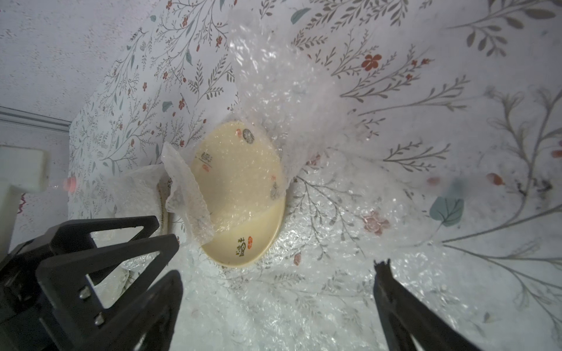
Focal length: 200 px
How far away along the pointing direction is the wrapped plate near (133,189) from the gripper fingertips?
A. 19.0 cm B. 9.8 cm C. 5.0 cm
A. 19.0 cm
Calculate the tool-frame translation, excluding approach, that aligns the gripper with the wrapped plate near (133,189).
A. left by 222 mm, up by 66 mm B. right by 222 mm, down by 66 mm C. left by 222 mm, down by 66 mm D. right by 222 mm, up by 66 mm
C. left by 222 mm, down by 66 mm
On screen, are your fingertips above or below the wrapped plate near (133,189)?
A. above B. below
B. below
